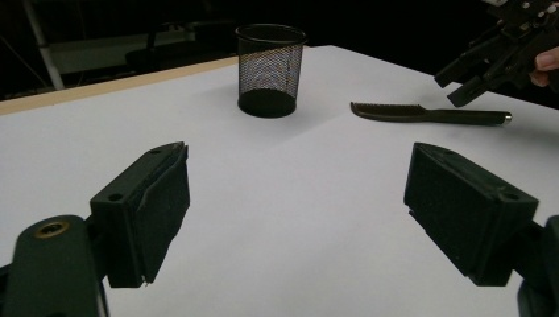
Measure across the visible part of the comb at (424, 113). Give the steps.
Actual size ≈ 22.3 cm
Edge pixels: (352, 111), (510, 117)
Size in pixels = sqrt((510 - 352)^2 + (117 - 111)^2) = 158 px
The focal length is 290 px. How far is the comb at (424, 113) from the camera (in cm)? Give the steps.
Distance from the camera = focal length * actual size / size in pixels = 290 * 22.3 / 158 = 40.9 cm
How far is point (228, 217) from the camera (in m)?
0.237
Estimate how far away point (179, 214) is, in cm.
9.3
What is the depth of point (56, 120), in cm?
33.5
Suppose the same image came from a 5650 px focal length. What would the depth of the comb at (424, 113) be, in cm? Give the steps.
Distance from the camera = focal length * actual size / size in pixels = 5650 * 22.3 / 158 = 797.4 cm
